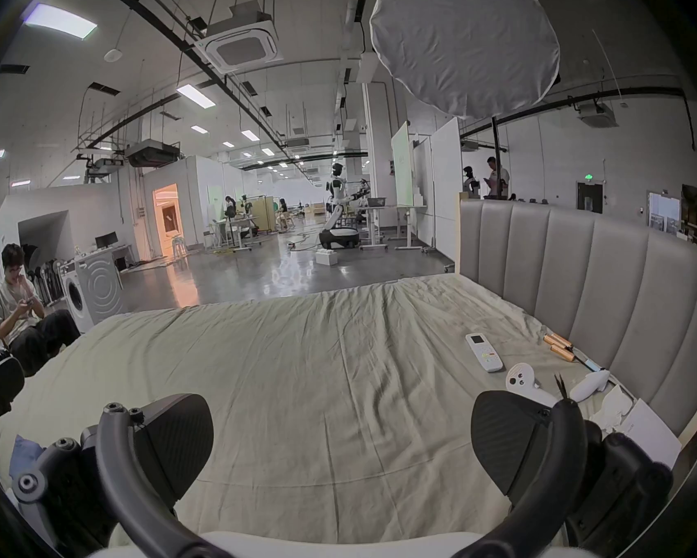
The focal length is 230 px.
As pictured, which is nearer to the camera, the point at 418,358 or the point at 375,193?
the point at 418,358

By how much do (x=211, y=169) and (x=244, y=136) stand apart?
4.869 ft

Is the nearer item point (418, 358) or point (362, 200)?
point (418, 358)

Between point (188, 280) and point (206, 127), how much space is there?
5.585 meters

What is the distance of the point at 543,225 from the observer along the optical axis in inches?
20.05

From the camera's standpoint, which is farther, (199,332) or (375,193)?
(375,193)

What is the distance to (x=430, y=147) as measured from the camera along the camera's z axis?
2968mm

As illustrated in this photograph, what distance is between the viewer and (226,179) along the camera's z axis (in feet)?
20.481

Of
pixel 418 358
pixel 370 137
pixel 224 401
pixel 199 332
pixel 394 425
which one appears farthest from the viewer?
pixel 370 137

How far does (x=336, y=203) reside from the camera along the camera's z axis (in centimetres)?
388.2

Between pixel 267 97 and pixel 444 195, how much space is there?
6.283m

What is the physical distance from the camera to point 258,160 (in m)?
6.475

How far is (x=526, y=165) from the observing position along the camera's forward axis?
5.553m

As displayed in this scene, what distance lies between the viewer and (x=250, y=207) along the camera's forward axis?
6.243 m

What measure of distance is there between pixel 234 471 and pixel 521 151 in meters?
9.191

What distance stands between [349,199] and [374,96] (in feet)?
11.578

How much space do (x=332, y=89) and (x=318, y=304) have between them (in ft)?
23.794

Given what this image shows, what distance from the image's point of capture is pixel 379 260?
3287mm

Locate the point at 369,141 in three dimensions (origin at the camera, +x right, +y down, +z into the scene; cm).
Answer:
(55.9, -351.5, 527.9)

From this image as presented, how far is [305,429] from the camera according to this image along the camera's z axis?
0.354 metres

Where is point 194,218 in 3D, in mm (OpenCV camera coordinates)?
(-4503, -1806, 5713)

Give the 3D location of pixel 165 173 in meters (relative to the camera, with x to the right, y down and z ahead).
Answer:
(-5.544, -3.262, 5.175)

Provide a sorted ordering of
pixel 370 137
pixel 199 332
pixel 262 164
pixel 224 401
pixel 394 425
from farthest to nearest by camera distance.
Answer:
pixel 262 164 > pixel 370 137 > pixel 199 332 > pixel 224 401 > pixel 394 425
